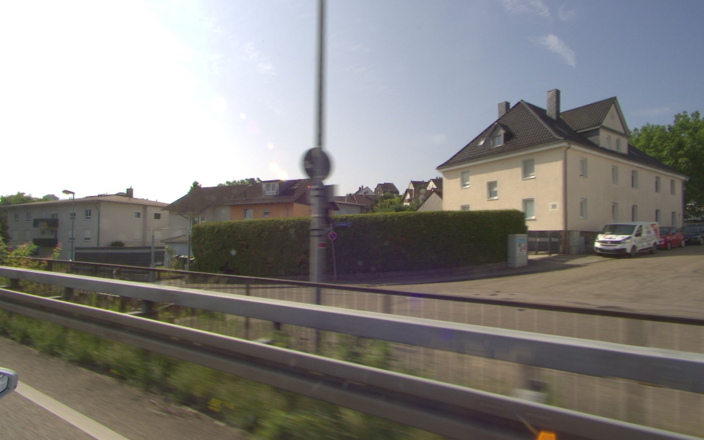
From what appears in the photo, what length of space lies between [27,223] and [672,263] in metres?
75.1

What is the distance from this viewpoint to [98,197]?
2047 inches

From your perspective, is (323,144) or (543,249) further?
(543,249)

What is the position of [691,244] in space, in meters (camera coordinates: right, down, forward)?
(24.88, 1.74, 27.60)

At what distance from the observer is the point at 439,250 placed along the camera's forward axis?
18556 millimetres

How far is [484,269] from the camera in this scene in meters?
19.2

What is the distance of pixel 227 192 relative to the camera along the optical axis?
45287 mm

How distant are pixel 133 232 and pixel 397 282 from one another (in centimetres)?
4762

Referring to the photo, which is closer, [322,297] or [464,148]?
[322,297]

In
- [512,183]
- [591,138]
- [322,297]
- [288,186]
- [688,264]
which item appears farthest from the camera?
[288,186]

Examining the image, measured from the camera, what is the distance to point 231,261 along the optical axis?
2085 centimetres

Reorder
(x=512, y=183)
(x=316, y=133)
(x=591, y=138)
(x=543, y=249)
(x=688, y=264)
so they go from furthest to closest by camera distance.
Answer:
(x=591, y=138) > (x=512, y=183) > (x=543, y=249) > (x=688, y=264) > (x=316, y=133)

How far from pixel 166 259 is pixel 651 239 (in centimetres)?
3538

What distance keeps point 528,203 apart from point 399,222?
12808 millimetres

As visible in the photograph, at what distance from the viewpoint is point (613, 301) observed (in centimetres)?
1008

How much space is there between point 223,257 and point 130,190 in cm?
4784

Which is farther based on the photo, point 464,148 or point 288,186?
point 288,186

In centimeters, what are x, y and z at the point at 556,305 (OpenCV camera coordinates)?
(537, 216, 981)

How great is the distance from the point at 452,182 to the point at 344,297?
69.8ft

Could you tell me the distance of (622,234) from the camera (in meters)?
22.1

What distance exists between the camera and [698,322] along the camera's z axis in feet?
25.3

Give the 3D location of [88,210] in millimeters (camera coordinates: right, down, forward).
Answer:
(-35605, -1208, 49946)

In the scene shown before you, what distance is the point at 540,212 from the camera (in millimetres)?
25433
